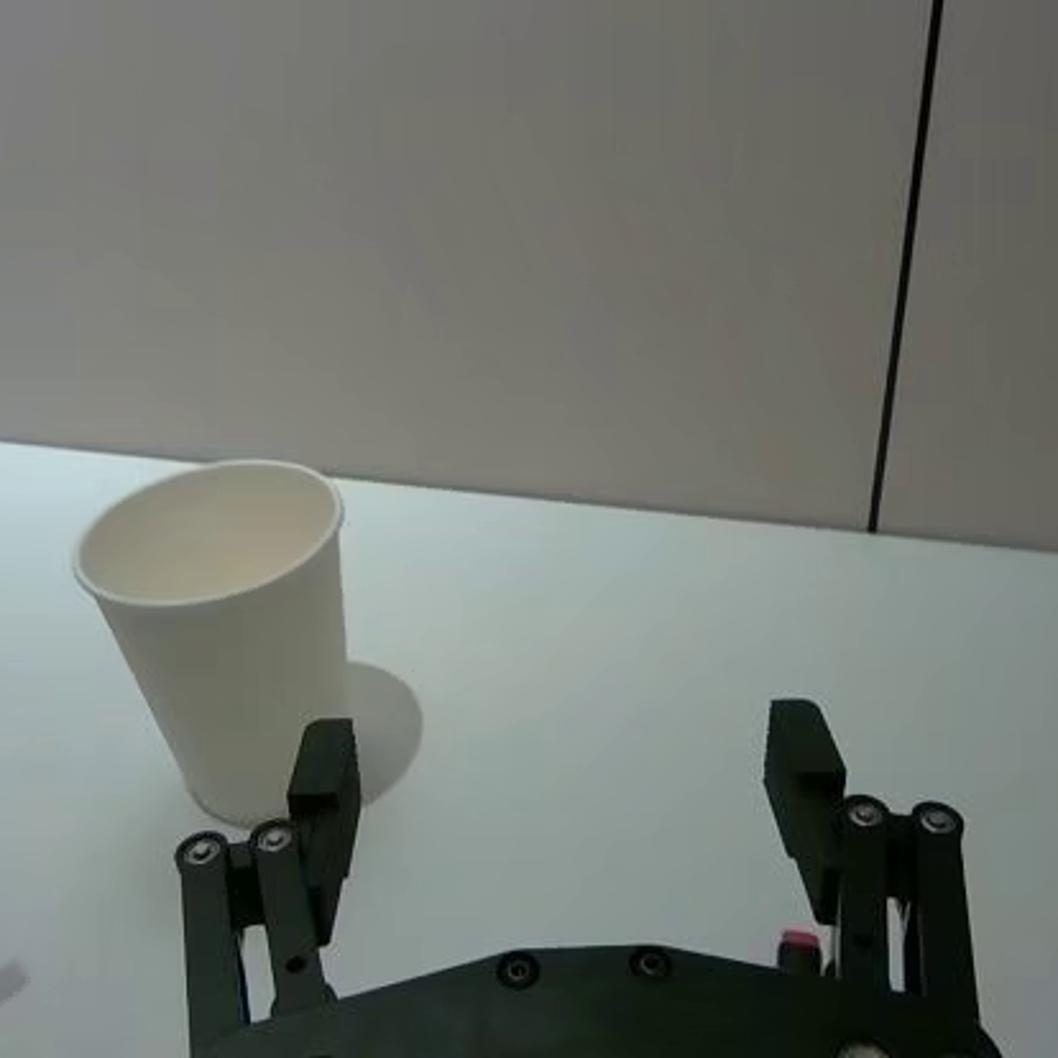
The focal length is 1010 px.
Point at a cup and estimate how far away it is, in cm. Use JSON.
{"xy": [213, 571], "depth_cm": 38.4}
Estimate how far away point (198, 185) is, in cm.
50.8
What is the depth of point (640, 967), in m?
0.111
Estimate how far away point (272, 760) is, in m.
0.358
